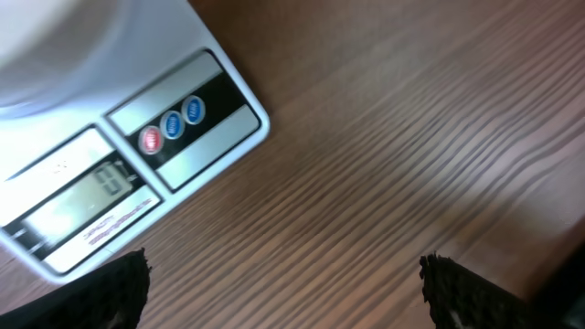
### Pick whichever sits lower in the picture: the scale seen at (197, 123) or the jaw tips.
the jaw tips

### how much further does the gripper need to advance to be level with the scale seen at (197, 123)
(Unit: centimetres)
9.3

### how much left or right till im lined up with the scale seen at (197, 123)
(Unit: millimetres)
left by 54

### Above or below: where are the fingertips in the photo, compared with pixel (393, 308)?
above

